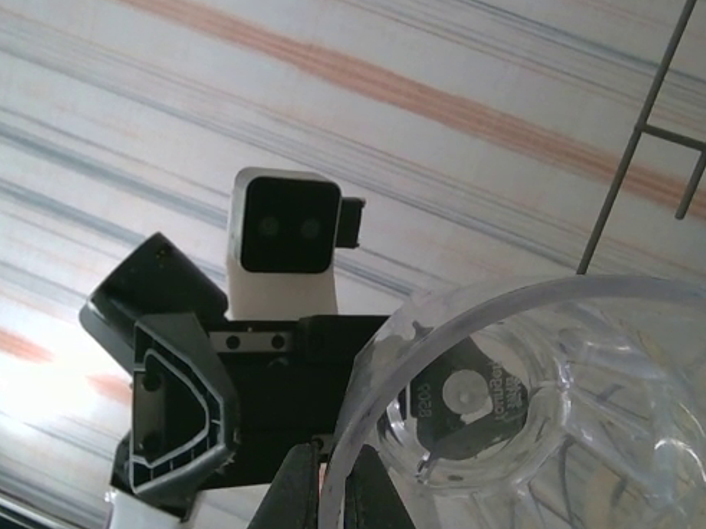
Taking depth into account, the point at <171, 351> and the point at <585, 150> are 607 millimeters apart.
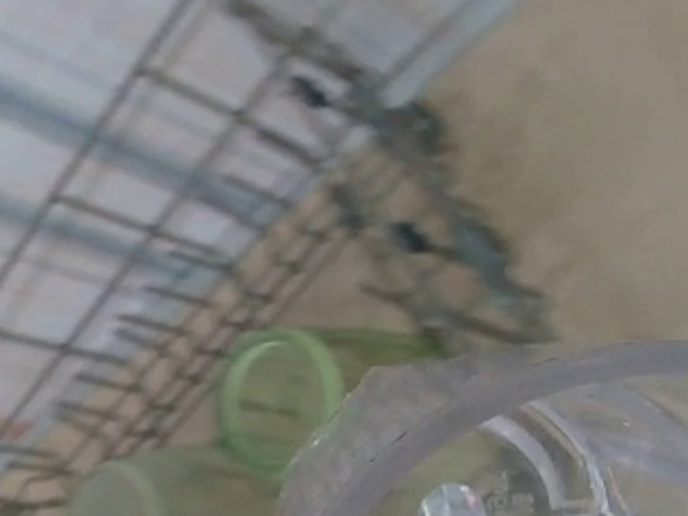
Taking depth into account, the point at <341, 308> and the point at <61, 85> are 213 millimeters apart.
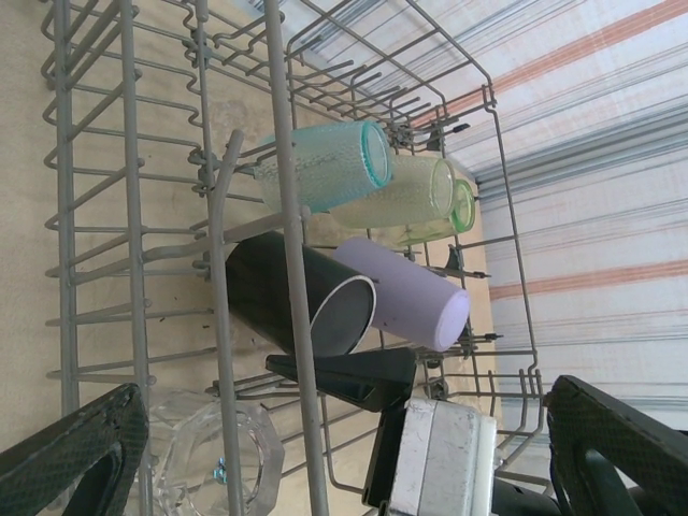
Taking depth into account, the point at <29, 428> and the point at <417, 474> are 250 millimeters apart.
